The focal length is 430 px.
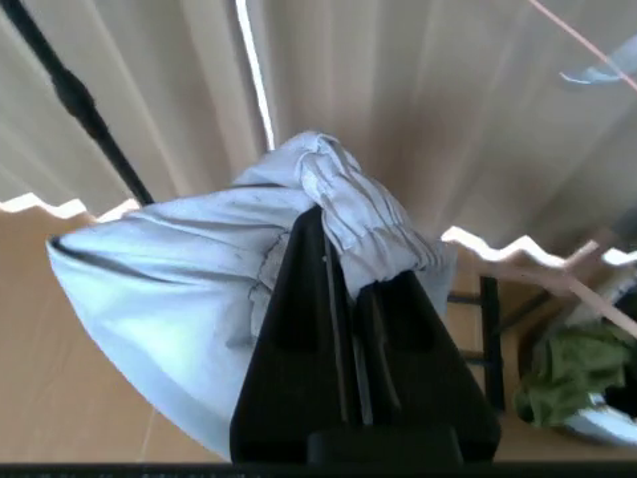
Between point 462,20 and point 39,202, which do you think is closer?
point 462,20

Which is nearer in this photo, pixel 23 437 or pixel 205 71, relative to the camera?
pixel 205 71

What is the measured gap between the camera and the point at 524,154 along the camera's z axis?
3.017ft

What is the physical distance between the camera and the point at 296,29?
2.287 ft

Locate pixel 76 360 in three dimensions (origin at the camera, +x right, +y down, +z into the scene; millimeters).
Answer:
(-690, 347, 1205)

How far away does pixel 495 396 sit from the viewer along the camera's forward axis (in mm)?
1097

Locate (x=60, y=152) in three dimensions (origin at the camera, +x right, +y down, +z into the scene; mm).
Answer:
(-682, -230, 1120)

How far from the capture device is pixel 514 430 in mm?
1065

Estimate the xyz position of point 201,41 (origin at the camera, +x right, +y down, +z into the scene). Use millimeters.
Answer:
(-202, -339, 737)

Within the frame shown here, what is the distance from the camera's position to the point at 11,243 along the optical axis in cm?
138.3

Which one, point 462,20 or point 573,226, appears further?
point 573,226

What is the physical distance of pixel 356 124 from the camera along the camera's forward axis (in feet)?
2.982

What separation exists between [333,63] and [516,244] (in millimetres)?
785

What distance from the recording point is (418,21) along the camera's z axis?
2.255 feet

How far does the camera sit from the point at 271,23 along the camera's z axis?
2.195 feet

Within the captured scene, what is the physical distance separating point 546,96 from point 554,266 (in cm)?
65.4

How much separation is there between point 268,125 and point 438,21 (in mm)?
372

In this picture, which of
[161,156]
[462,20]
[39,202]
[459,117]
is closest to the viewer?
[462,20]

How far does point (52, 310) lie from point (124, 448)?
0.494 metres

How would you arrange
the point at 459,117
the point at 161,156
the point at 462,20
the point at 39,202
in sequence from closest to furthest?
the point at 462,20 → the point at 459,117 → the point at 161,156 → the point at 39,202

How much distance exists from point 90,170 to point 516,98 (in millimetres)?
1081

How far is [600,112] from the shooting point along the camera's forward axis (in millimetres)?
776

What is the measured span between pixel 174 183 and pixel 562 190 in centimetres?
95.5
